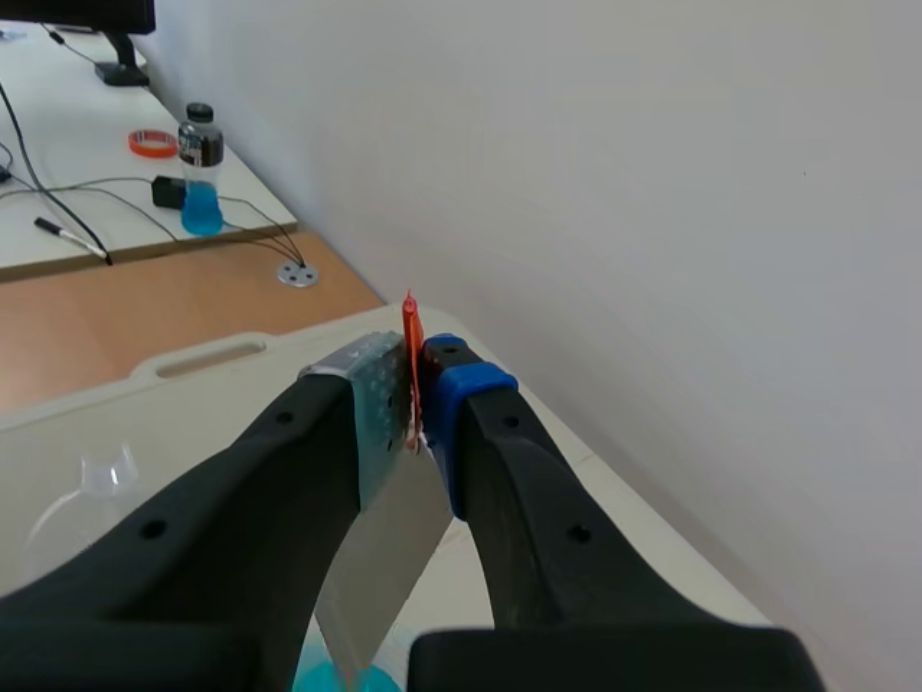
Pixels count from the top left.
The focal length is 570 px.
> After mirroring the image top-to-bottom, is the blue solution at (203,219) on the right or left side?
Left.
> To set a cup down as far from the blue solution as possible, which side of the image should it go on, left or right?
Right.
